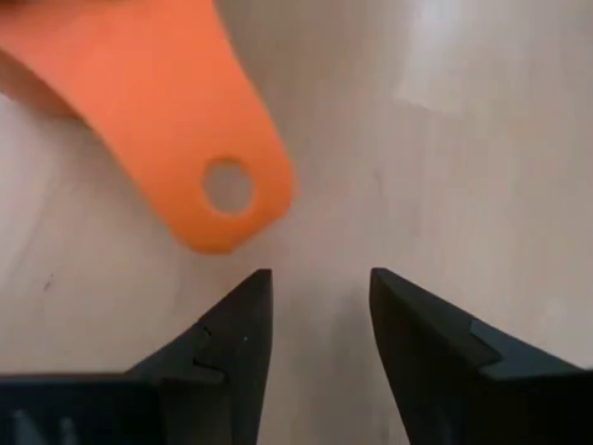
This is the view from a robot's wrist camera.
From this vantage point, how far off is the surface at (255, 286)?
9 cm, roughly.

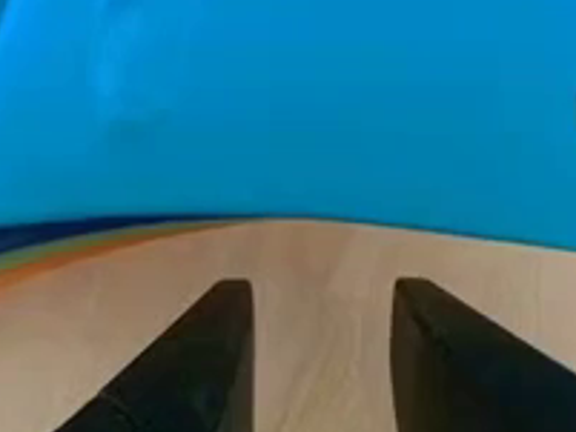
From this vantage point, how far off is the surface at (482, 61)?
9 cm, roughly.

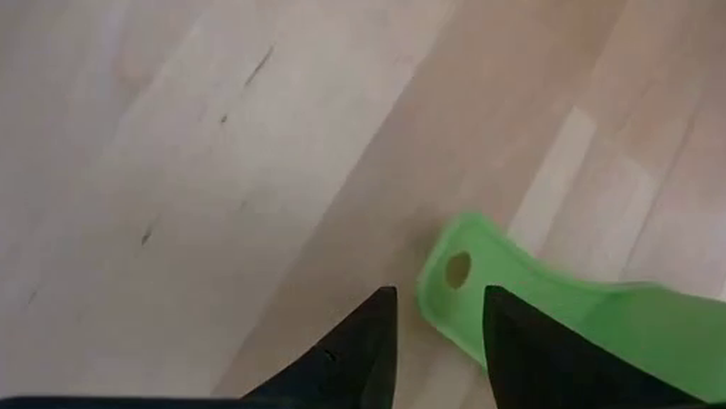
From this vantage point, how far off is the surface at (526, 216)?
13 cm, roughly.

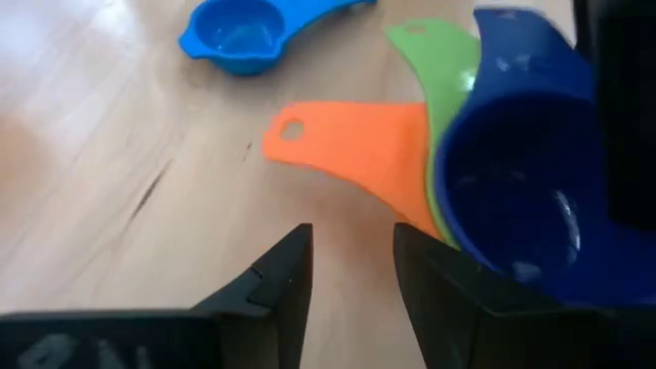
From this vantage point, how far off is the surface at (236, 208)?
15 cm, roughly.

